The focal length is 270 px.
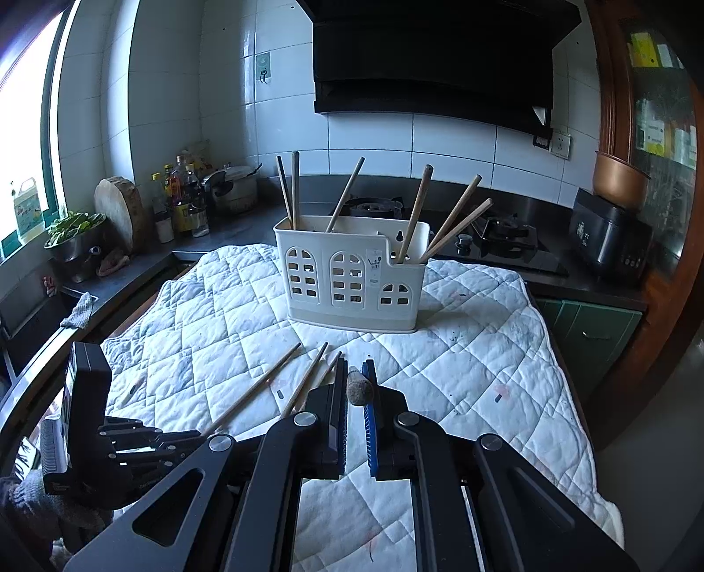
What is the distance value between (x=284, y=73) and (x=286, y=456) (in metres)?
1.238

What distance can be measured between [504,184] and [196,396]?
1.158 metres

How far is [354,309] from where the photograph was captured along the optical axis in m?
0.365

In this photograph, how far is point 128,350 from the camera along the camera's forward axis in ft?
1.077

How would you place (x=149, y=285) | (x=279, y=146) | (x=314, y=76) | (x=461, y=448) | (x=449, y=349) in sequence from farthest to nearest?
(x=279, y=146) > (x=314, y=76) > (x=149, y=285) > (x=449, y=349) > (x=461, y=448)

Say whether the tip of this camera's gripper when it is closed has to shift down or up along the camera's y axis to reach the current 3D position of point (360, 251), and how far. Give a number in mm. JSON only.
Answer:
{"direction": "up", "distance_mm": 92}

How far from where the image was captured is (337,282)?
349mm

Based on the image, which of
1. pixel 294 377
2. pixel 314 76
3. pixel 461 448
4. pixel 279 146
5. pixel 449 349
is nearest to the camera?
pixel 461 448

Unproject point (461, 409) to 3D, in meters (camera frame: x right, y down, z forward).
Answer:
(0.123, 0.123, 0.266)

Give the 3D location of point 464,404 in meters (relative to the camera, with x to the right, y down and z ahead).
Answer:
(0.128, 0.118, 0.271)

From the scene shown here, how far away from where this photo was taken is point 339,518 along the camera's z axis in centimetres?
17.4

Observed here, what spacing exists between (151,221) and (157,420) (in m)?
0.919

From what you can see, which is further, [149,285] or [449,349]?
[149,285]

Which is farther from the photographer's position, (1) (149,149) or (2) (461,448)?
(1) (149,149)

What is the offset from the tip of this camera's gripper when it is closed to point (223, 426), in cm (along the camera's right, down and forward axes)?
(-13.9, 10.1, 11.7)

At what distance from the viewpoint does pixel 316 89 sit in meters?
0.775

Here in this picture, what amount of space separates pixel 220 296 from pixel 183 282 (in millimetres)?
109

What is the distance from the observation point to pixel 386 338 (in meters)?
0.366

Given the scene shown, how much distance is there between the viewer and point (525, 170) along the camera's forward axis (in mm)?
825

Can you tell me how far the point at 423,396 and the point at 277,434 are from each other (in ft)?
0.815

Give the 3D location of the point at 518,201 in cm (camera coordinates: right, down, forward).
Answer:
(67.2, -39.1, 88.1)

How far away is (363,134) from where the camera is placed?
2.978 ft

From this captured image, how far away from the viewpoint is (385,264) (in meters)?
0.320

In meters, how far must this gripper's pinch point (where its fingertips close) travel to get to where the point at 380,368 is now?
0.201

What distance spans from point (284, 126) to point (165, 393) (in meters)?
1.069

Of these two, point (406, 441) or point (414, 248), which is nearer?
point (406, 441)

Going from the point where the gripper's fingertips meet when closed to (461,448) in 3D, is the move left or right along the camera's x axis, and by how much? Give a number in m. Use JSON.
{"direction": "right", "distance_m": 0.033}
